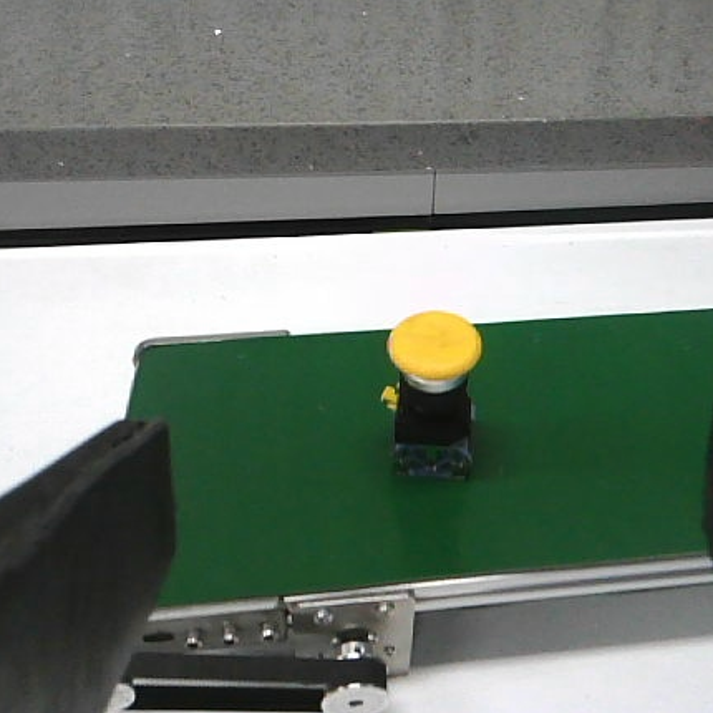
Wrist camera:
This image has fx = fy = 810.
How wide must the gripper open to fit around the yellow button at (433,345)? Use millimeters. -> 37
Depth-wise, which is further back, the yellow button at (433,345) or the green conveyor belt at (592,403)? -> green conveyor belt
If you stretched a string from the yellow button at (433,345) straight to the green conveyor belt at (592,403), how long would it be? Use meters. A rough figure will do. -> 0.12
